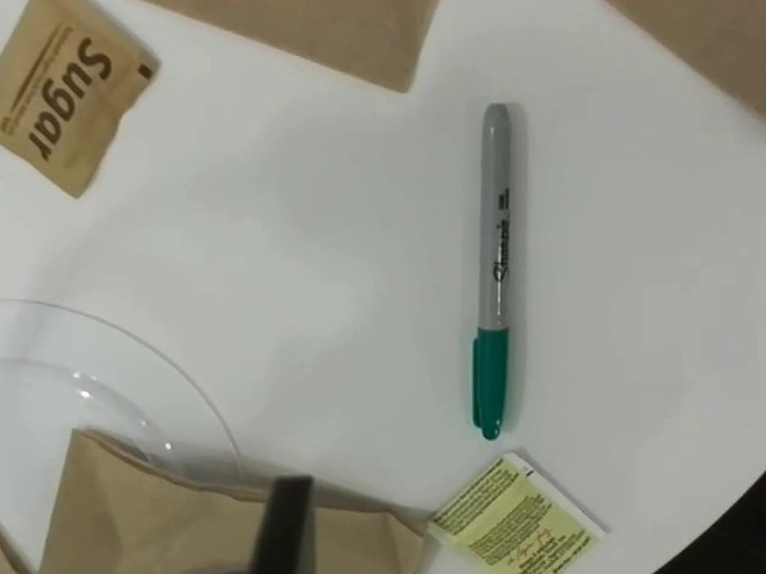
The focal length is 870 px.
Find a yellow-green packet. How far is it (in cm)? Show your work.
Position in the image: (519, 524)
Endpoints: (480, 564), (555, 488)
Size in the image = sqrt((555 - 480)**2 + (564 - 488)**2) = 107 px
Physical size ~ 5.0 cm
Depth = focal length * physical size / size in the image = 870 * 5.0 / 107 = 40.7 cm
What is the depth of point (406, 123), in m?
0.328
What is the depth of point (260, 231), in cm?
34.5
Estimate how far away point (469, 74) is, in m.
0.322
